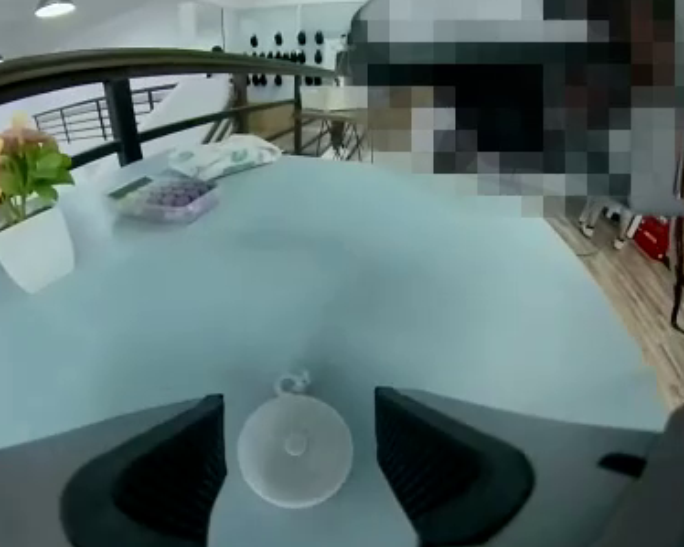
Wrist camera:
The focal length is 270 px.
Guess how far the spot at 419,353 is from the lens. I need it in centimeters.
It's roughly 17.9cm from the lens.
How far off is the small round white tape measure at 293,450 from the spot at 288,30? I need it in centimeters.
Roughly 543.6cm.
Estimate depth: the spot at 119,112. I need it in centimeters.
The depth is 47.0cm.
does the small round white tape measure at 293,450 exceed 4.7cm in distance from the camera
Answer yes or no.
Yes.
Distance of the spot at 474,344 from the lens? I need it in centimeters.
The spot at 474,344 sits about 18.9cm away.
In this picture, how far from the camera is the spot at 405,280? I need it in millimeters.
Looks like 240mm.
